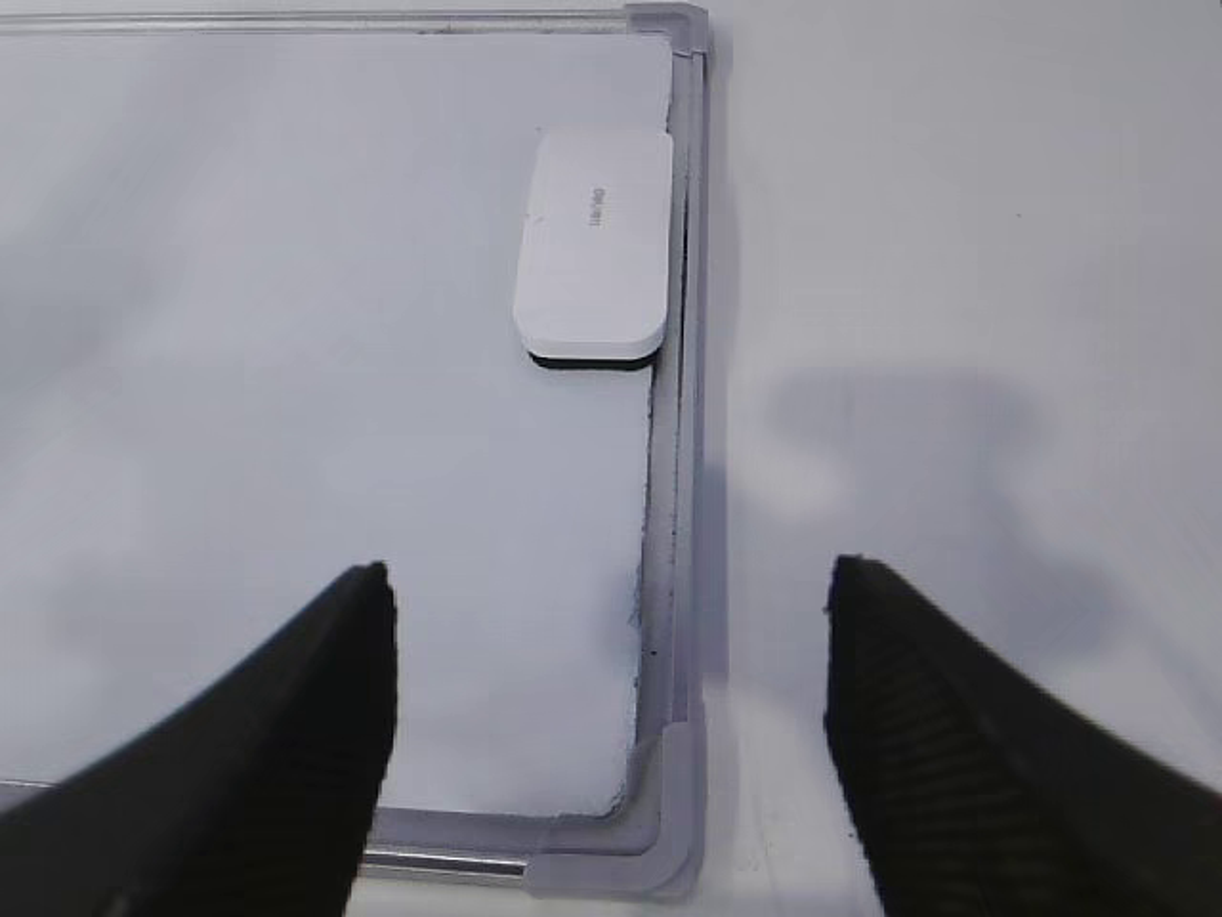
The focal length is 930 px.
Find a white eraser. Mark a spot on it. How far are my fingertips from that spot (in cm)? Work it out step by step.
Where the fingertips would meet: at (606, 620), depth: about 12.1 cm
White eraser: at (596, 234), depth: about 39.1 cm
Ahead = object depth - fingertip depth = 39.1 - 12.1 = 27.0 cm
Right of the fingertips: about -0.7 cm
Down from the fingertips: about -10.5 cm
Straight-line distance = sqrt(ahead^2 + right^2 + down^2) = sqrt(27.0^2 + (-0.7)^2 + (-10.5)^2) = 29.0 cm
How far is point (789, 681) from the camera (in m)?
0.316
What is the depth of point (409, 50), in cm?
51.8
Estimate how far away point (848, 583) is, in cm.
11.1
